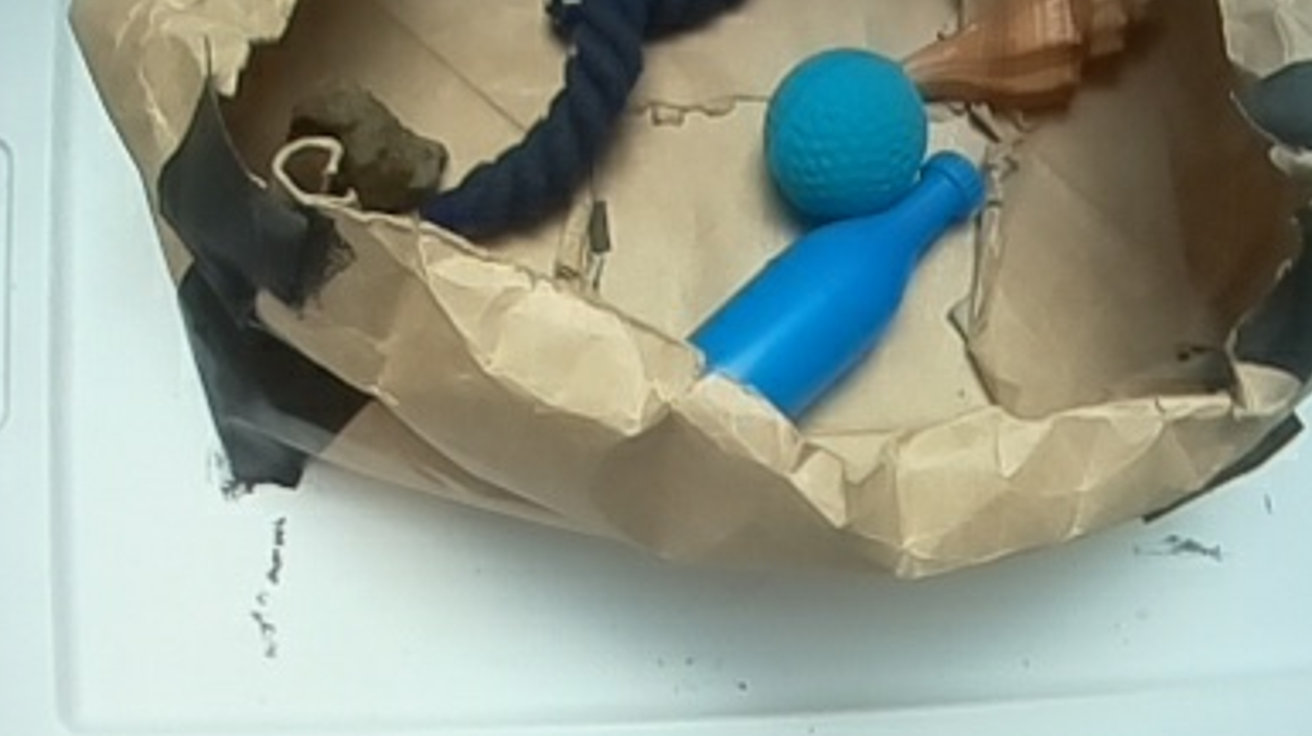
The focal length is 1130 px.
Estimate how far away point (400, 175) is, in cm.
28.8
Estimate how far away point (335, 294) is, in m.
0.193
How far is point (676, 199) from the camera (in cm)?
30.1
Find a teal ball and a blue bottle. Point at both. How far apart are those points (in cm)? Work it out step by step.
Teal ball: at (850, 131), depth ≈ 27.5 cm
Blue bottle: at (836, 287), depth ≈ 27.8 cm
Difference in the image plane ≈ 3.8 cm
Depth difference = 27.8 - 27.5 = 0.3 cm
Straight-line distance = √(difference in the image plane² + depth difference²) = √(3.8² + 0.3²) = 3.8 cm
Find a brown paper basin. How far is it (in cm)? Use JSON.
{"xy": [601, 396], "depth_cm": 18.5}
